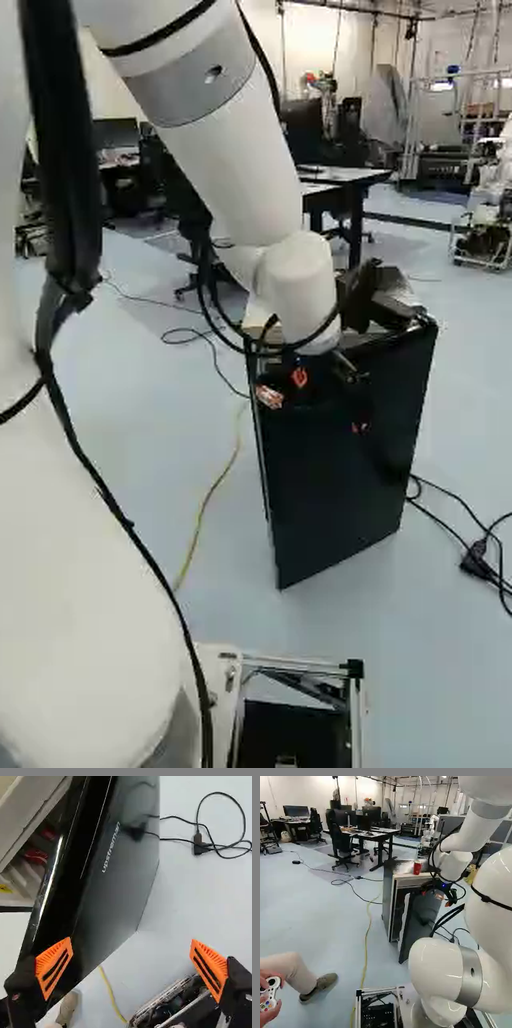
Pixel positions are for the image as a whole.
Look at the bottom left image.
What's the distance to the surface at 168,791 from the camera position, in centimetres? 94.7
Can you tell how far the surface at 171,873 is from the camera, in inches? 36.0
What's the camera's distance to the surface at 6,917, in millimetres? 1127
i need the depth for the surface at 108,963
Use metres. 0.945
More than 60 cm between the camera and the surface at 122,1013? yep
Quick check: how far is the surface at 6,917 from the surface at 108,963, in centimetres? 84.6
